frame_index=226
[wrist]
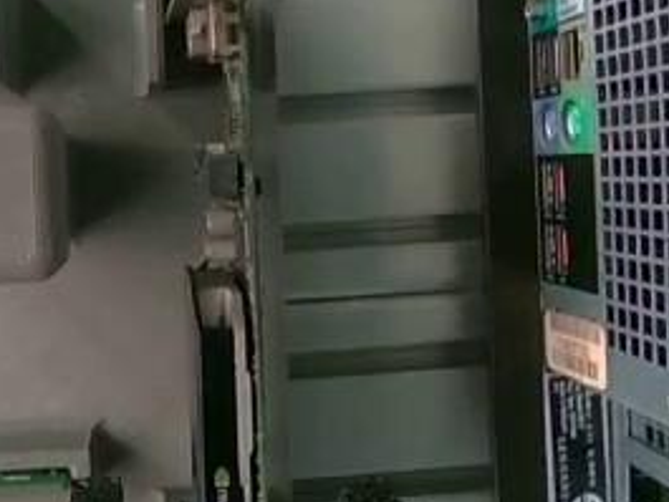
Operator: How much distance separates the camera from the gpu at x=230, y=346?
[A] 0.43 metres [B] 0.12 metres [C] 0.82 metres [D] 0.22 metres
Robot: [D] 0.22 metres
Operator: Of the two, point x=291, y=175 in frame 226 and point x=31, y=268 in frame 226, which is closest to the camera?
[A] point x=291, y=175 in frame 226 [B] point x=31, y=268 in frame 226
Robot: [B] point x=31, y=268 in frame 226
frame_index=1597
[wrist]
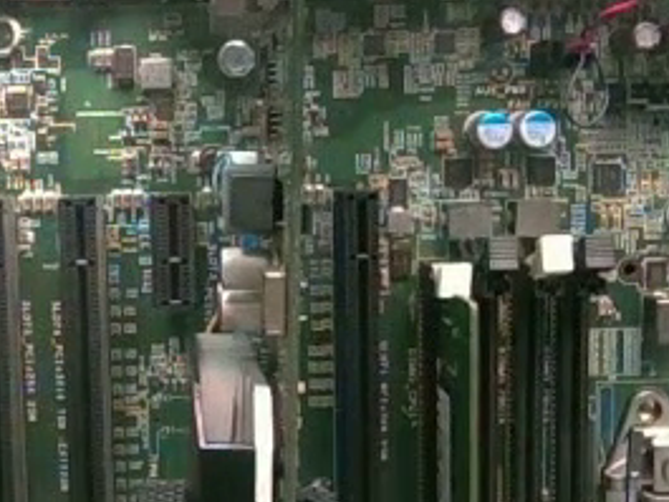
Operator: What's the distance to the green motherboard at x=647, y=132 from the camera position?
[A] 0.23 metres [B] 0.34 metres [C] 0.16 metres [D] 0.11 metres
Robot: [A] 0.23 metres
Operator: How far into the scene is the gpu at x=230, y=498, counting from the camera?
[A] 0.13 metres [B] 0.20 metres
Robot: [A] 0.13 metres
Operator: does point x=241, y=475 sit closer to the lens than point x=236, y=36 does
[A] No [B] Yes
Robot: [B] Yes
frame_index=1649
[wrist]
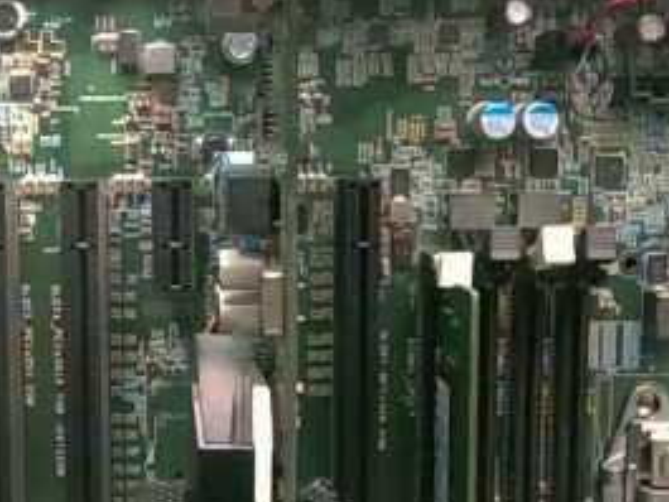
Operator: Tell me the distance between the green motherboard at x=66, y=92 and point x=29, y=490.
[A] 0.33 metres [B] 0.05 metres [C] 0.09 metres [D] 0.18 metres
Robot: [C] 0.09 metres
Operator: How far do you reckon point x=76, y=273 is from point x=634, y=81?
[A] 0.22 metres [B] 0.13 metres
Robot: [B] 0.13 metres
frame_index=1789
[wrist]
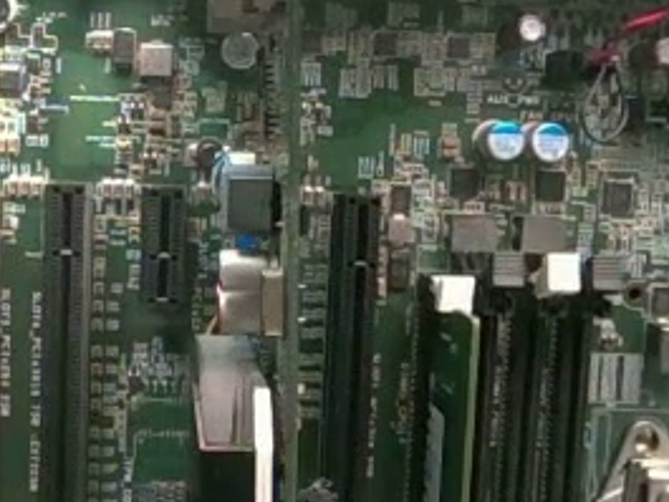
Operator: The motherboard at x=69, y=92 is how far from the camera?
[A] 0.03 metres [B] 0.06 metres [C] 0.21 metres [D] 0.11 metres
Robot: [C] 0.21 metres
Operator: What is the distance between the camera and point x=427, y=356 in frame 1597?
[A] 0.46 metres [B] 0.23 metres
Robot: [B] 0.23 metres
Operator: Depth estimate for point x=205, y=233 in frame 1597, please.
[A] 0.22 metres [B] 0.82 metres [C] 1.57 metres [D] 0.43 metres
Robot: [A] 0.22 metres
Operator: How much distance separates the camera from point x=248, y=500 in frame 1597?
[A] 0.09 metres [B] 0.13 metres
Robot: [B] 0.13 metres
